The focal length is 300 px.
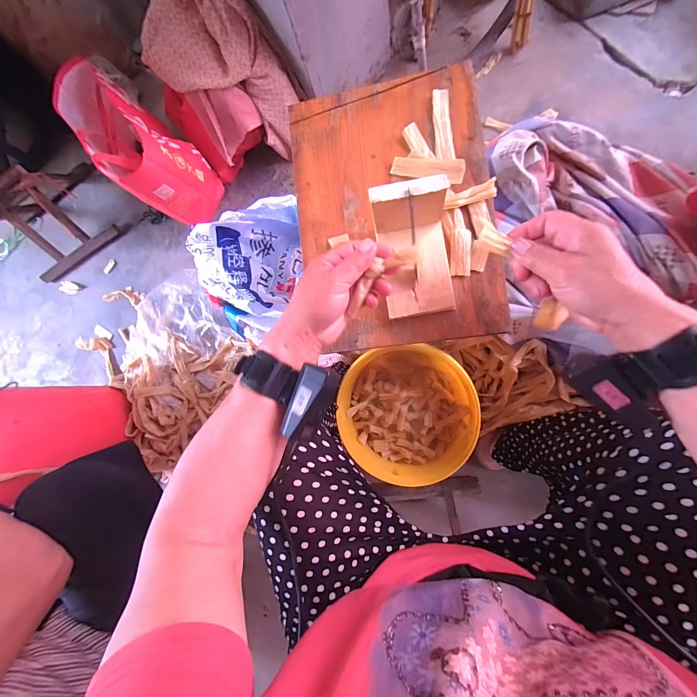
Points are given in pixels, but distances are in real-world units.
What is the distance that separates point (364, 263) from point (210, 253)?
38.1 centimetres

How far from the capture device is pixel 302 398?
10.38 inches

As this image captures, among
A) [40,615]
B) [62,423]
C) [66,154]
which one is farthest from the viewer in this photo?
[66,154]

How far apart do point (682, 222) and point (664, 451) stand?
0.46 meters

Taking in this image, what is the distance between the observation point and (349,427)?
0.61 m

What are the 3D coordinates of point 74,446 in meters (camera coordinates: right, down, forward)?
(-0.649, 0.233, 0.706)

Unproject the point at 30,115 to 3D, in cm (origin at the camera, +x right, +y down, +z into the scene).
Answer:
(-87.1, -63.8, 81.6)

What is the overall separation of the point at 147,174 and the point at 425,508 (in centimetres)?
98.9

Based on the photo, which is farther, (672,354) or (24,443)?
(24,443)

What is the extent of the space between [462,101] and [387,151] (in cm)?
10.4

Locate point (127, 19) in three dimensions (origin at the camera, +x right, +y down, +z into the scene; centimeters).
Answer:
(-65.9, -98.1, 88.5)

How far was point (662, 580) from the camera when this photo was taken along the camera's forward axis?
0.28 metres

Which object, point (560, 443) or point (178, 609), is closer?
point (178, 609)

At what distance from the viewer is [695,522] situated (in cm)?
27.5

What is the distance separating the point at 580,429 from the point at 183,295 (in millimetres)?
900

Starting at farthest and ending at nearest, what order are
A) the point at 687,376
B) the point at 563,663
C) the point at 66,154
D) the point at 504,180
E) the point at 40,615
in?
the point at 66,154 > the point at 504,180 > the point at 40,615 > the point at 687,376 > the point at 563,663

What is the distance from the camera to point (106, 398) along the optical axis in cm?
83.0

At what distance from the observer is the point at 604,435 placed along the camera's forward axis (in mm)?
399

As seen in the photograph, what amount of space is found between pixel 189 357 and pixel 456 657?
2.621ft

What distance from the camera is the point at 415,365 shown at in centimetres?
61.6

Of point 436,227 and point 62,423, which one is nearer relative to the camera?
point 436,227

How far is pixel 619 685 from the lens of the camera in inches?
6.43

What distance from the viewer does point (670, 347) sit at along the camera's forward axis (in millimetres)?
213
